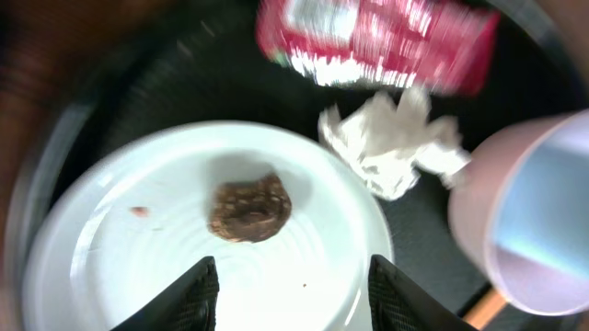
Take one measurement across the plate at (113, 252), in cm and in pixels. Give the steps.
Actual span ≈ 18.1 cm
Edges: (44, 226), (386, 226)
Span in pixels = 386 − 44 = 342 px
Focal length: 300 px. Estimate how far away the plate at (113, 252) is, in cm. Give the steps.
Depth = focal length × actual span ÷ span in pixels = 300 × 18.1 ÷ 342 = 15.9 cm
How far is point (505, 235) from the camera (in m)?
0.180
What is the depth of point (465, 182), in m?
0.182
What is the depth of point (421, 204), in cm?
19.8
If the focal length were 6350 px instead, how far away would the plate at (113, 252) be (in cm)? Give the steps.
Depth = focal length × actual span ÷ span in pixels = 6350 × 18.1 ÷ 342 = 336.1 cm
